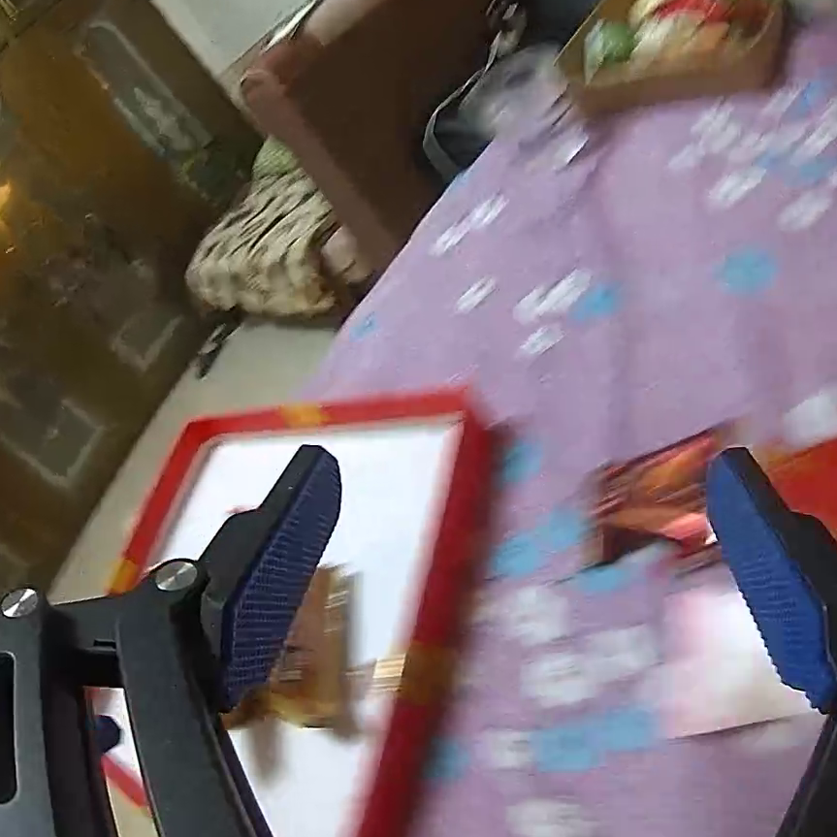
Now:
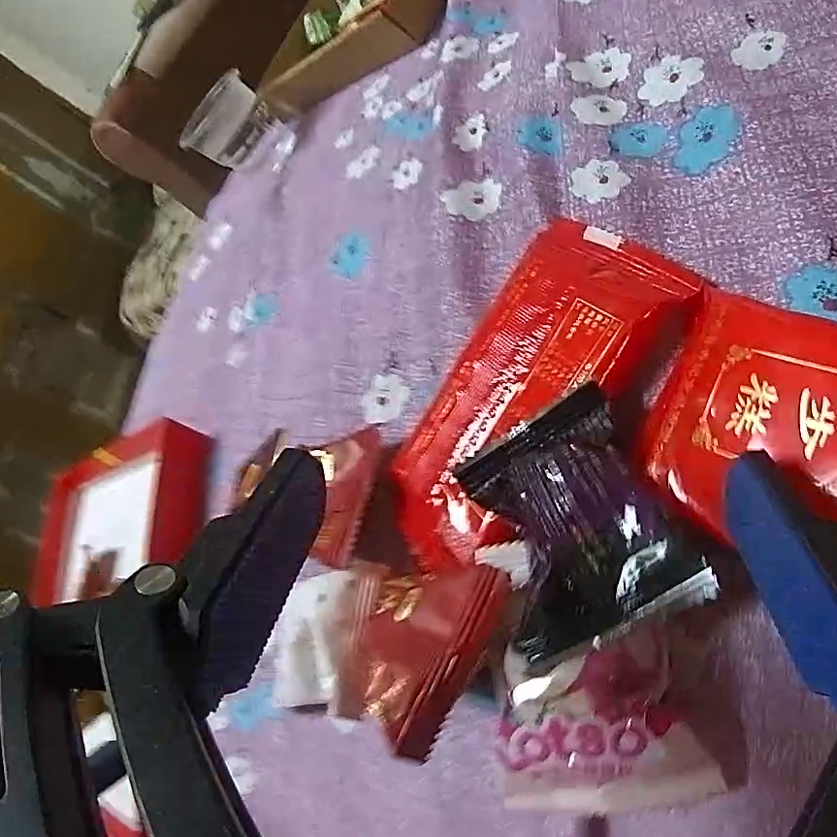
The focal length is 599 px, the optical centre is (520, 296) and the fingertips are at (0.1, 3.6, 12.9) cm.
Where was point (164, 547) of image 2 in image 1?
[454, 531]
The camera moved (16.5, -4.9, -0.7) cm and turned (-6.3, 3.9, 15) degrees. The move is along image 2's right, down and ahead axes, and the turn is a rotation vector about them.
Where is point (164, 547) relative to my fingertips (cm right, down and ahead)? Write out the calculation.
Match in image 1: (454, 531)
Lens distortion: too large to triangulate
Depth by eye ≈ 25.6 cm
Right of the camera ≈ -18.9 cm
Down from the camera ≈ 13.3 cm
From the fingertips = (right, down, depth) − fingertips = (-18.9, 13.3, 25.6) − (0.1, 3.6, 12.9) = (-19.0, 9.7, 12.7) cm
Is that point where the fingertips would close? no
